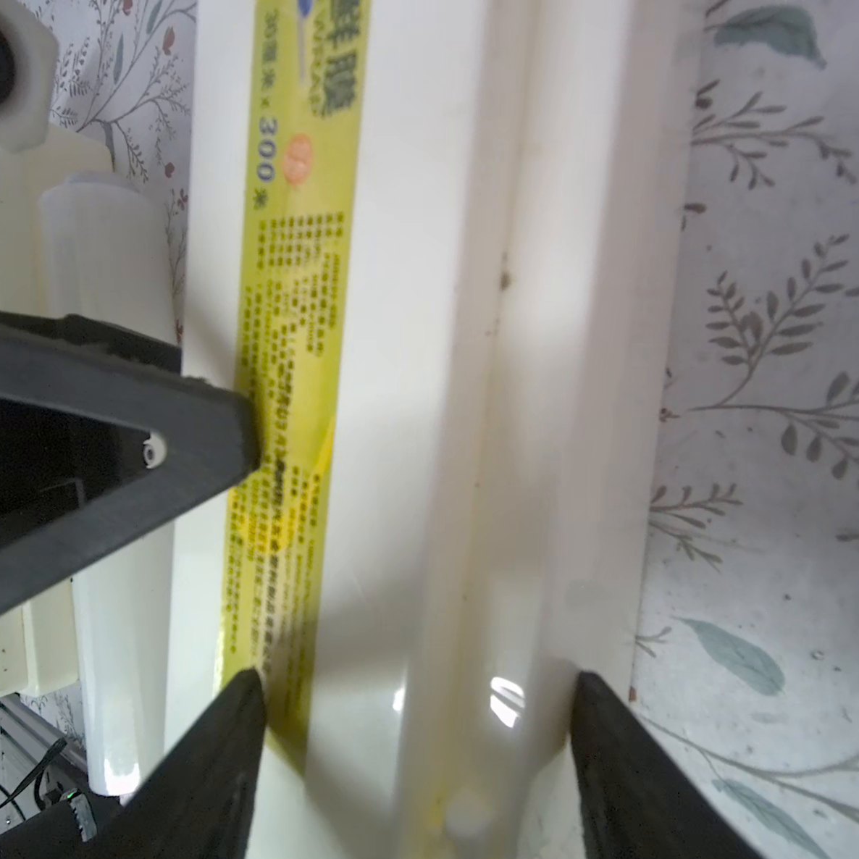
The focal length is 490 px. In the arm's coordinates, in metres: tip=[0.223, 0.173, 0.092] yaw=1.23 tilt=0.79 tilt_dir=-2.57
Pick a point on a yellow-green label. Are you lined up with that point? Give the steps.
Yellow-green label: at (309, 38)
Spot straight below the gripper: (419, 703)
Gap right in the picture: about -0.016 m
Gap up in the picture: about 0.119 m
Picture right, in the arm's axes = (cos(yaw), sin(yaw)) = (cos(1.23), sin(1.23)) = (0.334, 0.942)
Picture up, in the arm's axes = (-sin(yaw), cos(yaw)) = (-0.942, 0.334)
Move = gap right * picture right + gap up * picture up = -0.016 * (0.334, 0.942) + 0.119 * (-0.942, 0.334) = (-0.117, 0.025) m
Target = tip + move = (0.223, 0.173) + (-0.117, 0.025) = (0.106, 0.198) m
Length of the move = sqrt((-0.117)^2 + 0.025^2) = 0.120 m
Lined up (within 0.02 m)? 0.120 >= 0.02, so no
